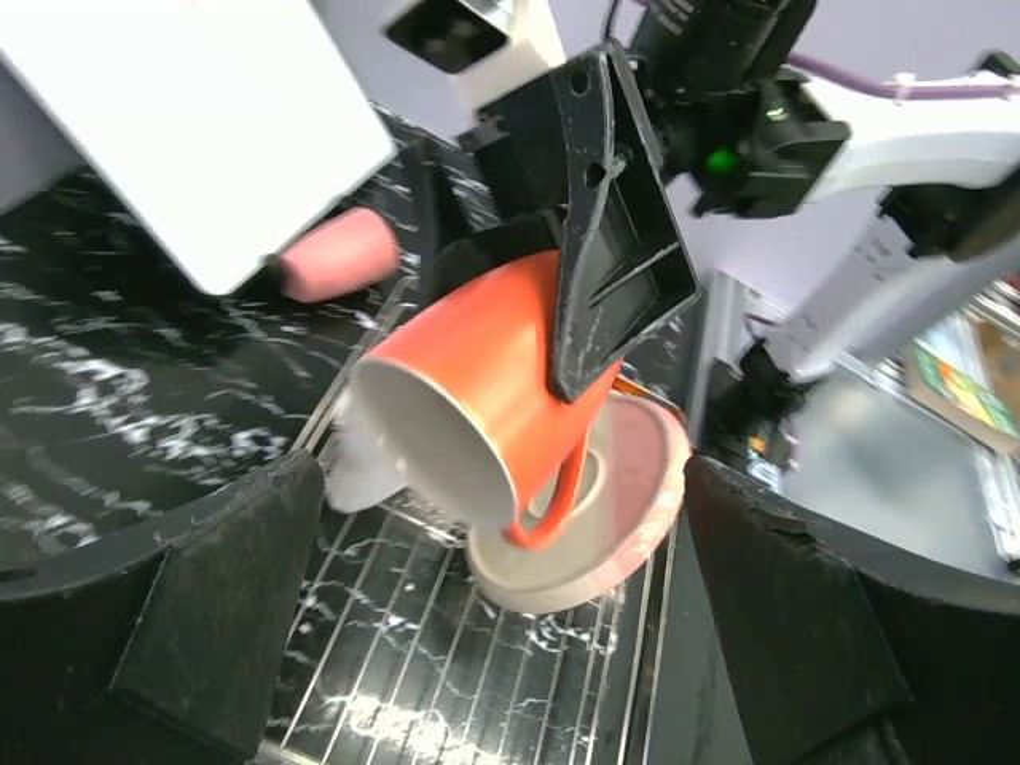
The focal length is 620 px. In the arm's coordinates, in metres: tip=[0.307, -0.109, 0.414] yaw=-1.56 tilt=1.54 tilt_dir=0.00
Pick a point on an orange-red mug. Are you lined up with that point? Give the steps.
Orange-red mug: pixel (451, 391)
Spot straight below the gripper: (318, 739)
Error right in the picture ≈ -0.007 m, after correcting for the viewing angle (in raw pixels, the point is right of the landing spot)
Error up in the picture ≈ 0.046 m
Picture right, in the arm's axes = (cos(yaw), sin(yaw)) = (cos(-1.56), sin(-1.56)) = (0.011, -1.000)
Picture up, in the arm's axes = (-sin(yaw), cos(yaw)) = (1.000, 0.011)
Move = error right × picture right + error up × picture up = -0.007 × (0.011, -1.000) + 0.046 × (1.000, 0.011) = (0.046, 0.008) m
New position = tip + move = (0.307, -0.109) + (0.046, 0.008) = (0.353, -0.101) m
Length of the move = √(0.046² + 0.008²) = 0.047 m
Lined up (within 0.02 m)? 0.047 ≥ 0.02, so no
